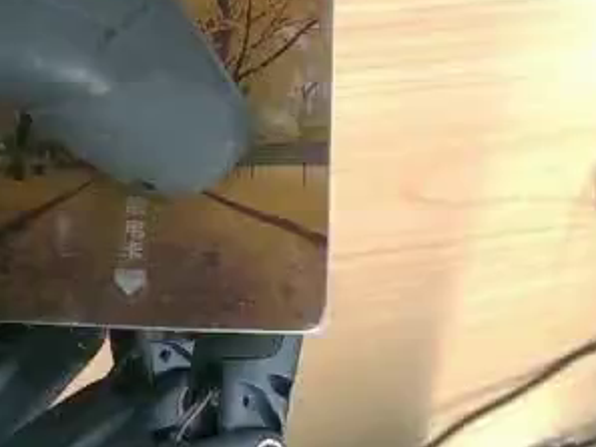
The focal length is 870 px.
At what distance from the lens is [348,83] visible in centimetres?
31.0

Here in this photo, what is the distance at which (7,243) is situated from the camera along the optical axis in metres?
0.120

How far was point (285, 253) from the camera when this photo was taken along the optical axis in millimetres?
121

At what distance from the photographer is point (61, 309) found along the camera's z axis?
0.387ft
